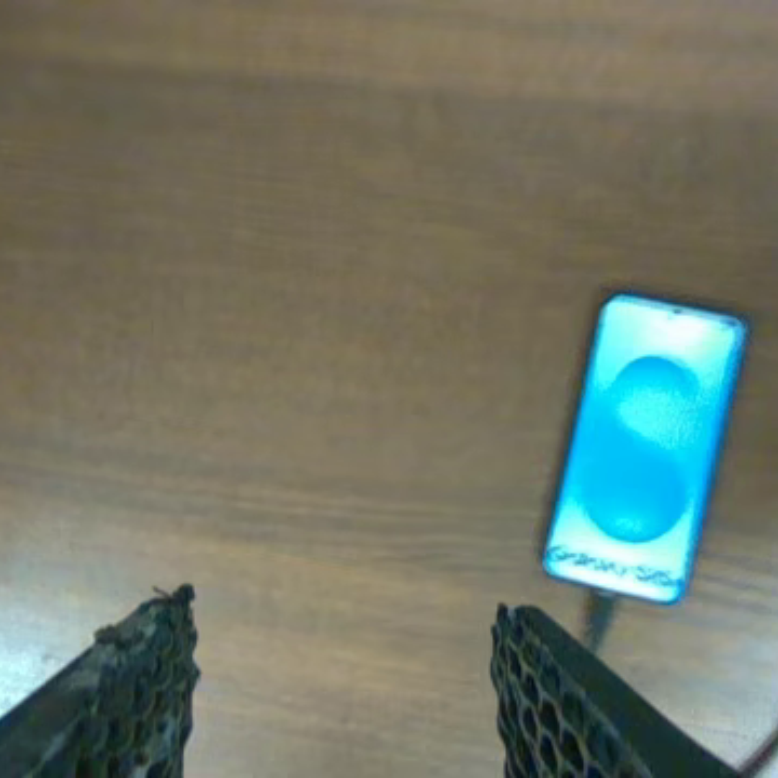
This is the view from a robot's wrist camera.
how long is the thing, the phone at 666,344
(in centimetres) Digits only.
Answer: 15.9
